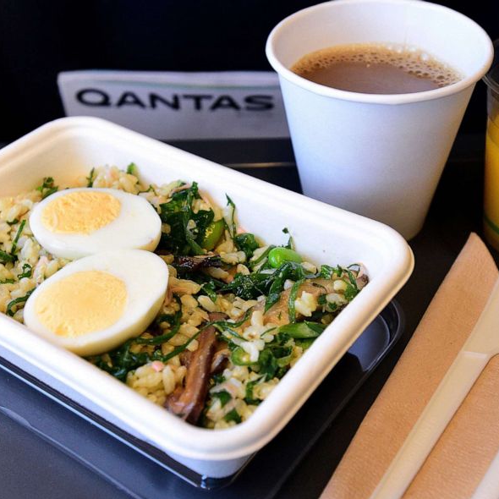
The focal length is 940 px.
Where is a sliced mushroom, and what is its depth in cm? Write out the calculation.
Location: (196, 376)
Edges: (182, 418), (218, 312)
Size in pixels = √((218 - 182)² + (418 - 312)²) = 112 px
Real size ≈ 3.7 cm
Depth = focal length · real size / size in pixels = 940 · 3.7 / 112 = 31.1 cm
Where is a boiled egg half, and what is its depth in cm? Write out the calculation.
Location: (98, 301)
Edges: (29, 326), (167, 272)
Size in pixels = √((167 - 29)² + (326 - 272)²) = 148 px
Real size ≈ 5.1 cm
Depth = focal length · real size / size in pixels = 940 · 5.1 / 148 = 32.4 cm
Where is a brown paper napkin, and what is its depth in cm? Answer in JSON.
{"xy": [473, 422], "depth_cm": 32.4}
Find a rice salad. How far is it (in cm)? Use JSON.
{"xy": [196, 309], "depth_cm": 34.4}
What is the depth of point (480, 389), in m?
0.334
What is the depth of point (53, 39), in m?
0.481
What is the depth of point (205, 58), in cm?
49.4
